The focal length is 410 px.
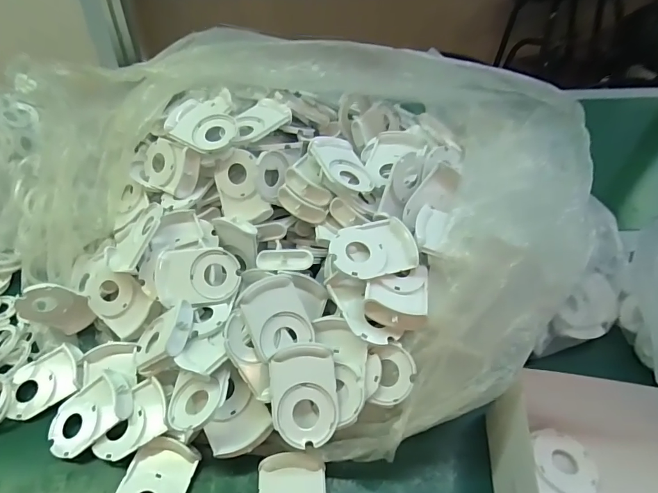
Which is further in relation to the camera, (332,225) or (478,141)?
(478,141)

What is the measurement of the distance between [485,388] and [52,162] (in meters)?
0.50

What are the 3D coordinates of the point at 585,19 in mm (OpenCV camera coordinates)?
(998, -894, 1709)

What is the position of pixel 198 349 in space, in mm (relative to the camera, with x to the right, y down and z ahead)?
(-124, 98, 375)

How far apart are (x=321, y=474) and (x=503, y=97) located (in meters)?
0.46

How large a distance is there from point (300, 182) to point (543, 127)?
0.939ft

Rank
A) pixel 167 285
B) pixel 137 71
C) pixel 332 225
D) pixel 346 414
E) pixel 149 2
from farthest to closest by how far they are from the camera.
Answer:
pixel 149 2 → pixel 137 71 → pixel 332 225 → pixel 167 285 → pixel 346 414

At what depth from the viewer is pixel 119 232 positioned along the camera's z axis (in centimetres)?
47.9

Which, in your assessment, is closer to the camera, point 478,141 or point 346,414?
point 346,414

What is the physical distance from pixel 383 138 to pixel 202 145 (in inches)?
8.18

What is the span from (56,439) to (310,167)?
14.75 inches

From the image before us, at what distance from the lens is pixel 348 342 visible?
0.38 m

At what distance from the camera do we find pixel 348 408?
0.36m

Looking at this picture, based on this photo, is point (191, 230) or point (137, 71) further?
point (137, 71)

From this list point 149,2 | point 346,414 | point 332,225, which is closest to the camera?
point 346,414

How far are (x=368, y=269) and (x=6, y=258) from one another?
0.47m

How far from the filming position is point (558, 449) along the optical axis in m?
0.40

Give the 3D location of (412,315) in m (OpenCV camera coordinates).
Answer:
(0.073, 0.061, 0.370)

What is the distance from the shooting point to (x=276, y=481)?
14.07 inches

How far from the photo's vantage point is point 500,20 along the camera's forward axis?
5.344ft

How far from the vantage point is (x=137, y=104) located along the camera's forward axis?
1.595 ft

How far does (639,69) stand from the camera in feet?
5.26

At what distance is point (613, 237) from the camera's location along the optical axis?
0.49m
